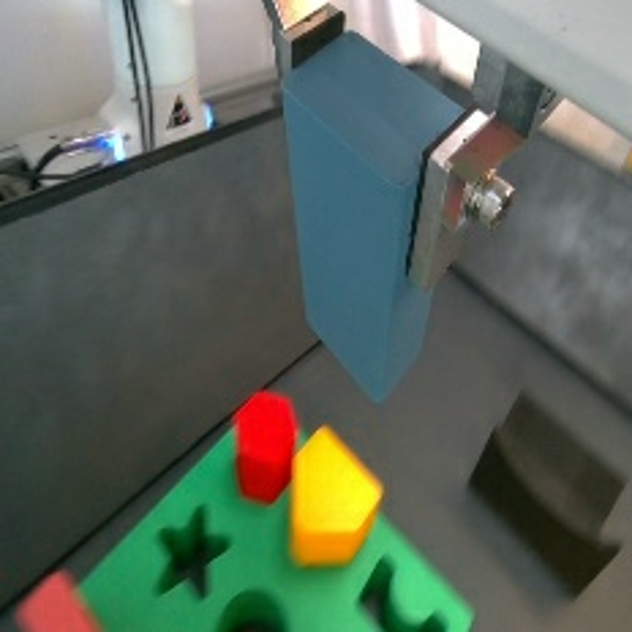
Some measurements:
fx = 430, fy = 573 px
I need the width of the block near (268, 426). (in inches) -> approx. 1.6 in
